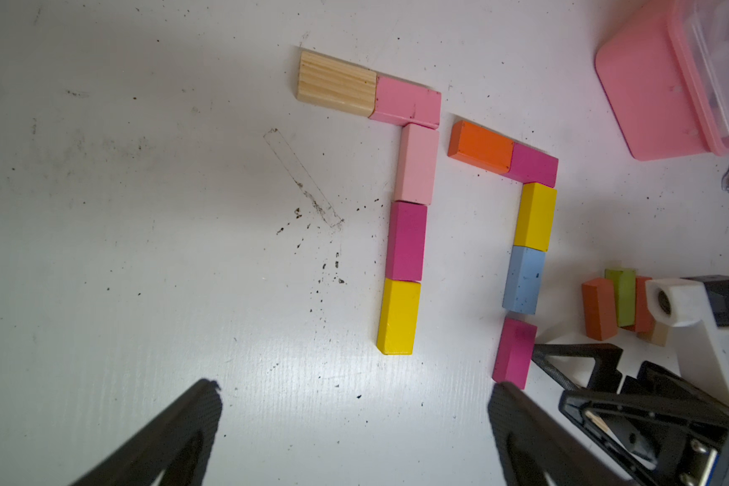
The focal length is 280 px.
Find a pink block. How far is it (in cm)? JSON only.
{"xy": [406, 103], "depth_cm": 23.1}
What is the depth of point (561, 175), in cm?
30.5
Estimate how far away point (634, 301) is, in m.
0.329
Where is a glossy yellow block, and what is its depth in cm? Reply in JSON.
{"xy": [401, 293], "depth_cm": 23.3}
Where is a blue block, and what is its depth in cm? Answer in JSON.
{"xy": [523, 279], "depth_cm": 27.4}
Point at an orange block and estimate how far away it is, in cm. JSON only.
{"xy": [482, 148], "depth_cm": 25.4}
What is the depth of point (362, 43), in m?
0.233
